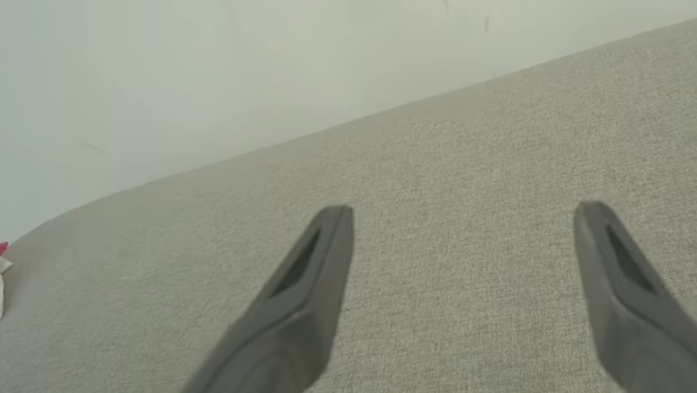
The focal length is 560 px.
* **closer: pixel (89, 155) or pixel (386, 188):** pixel (386, 188)
* **closer: pixel (415, 220) or pixel (47, 367):** pixel (415, 220)
* **closer: pixel (87, 42) or pixel (453, 340):** pixel (453, 340)
* **pixel (148, 118) distance from viewpoint:** 0.82 m
